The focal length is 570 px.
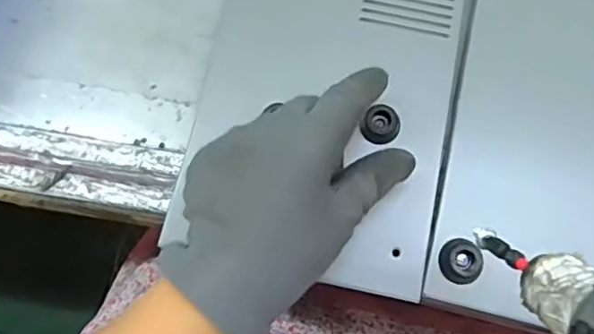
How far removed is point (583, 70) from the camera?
35.4 centimetres

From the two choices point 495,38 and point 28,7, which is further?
point 28,7

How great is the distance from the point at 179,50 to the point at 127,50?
36 mm

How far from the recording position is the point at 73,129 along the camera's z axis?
1.238ft

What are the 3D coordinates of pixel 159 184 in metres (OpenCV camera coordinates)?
(-0.084, 0.009, 0.365)

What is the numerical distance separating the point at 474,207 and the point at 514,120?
0.062 m

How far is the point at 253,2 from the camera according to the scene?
376 mm

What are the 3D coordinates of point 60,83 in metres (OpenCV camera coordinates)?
(-0.155, -0.056, 0.382)

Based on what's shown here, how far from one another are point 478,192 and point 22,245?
1042 mm

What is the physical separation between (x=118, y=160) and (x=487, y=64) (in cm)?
24.4

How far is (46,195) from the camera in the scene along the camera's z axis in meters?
0.368

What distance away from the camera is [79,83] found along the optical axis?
0.382m

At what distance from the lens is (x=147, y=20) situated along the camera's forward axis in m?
0.390

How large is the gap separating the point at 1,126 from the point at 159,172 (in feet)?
0.353

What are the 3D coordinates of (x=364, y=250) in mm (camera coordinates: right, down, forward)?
(40, 48, 340)

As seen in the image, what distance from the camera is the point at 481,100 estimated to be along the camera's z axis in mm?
353

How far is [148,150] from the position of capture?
37.2 centimetres

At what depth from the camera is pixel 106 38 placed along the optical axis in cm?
38.9

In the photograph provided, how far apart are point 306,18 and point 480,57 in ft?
0.382
